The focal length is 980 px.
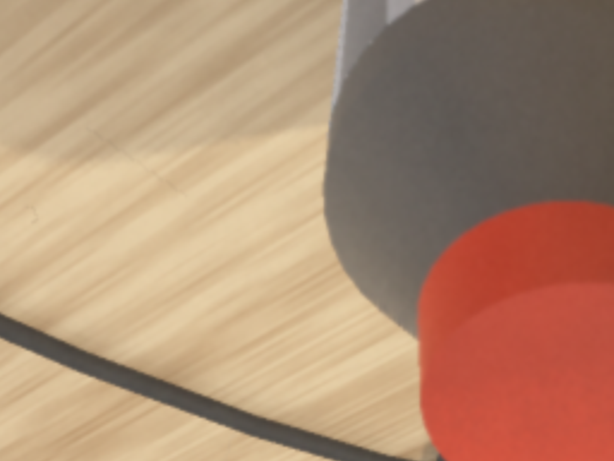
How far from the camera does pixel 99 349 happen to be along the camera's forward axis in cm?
25.4

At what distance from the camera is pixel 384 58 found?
0.381ft

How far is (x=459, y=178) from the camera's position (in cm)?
10.4

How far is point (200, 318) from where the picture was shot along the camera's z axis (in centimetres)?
24.5

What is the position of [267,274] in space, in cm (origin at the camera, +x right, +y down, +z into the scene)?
(-0.9, 1.0, 23.5)

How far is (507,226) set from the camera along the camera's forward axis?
0.318ft

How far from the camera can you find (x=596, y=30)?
107mm

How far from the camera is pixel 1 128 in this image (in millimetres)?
217

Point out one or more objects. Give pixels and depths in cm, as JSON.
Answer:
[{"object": "bottle", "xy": [531, 169], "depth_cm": 10.1}]

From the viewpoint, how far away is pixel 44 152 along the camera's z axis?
0.720 ft
